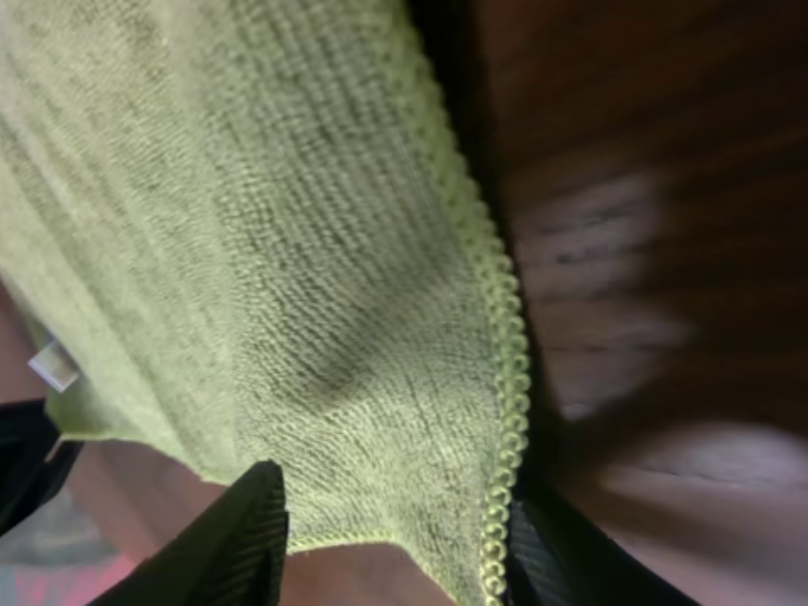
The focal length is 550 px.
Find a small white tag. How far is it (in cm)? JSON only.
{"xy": [53, 364], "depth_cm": 25.8}
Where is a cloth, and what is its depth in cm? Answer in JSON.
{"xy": [192, 154], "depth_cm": 10.2}
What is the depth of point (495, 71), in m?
0.06
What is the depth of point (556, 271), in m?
0.07
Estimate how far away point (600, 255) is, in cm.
6.3
